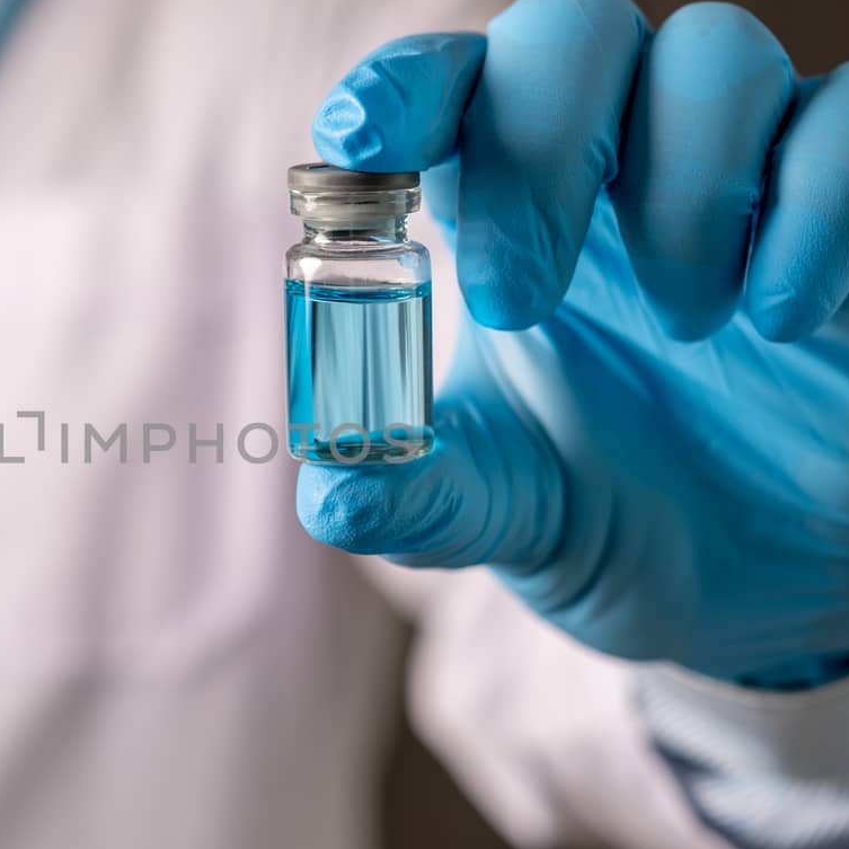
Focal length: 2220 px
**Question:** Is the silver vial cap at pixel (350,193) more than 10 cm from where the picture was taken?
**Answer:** Yes.

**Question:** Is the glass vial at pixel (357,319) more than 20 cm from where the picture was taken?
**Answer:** Yes.

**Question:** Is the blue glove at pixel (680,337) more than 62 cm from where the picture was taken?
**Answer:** No.

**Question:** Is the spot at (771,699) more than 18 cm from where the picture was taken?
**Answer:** Yes.

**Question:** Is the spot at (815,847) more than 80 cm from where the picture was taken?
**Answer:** No.

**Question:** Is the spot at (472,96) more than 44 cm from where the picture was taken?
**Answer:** No.

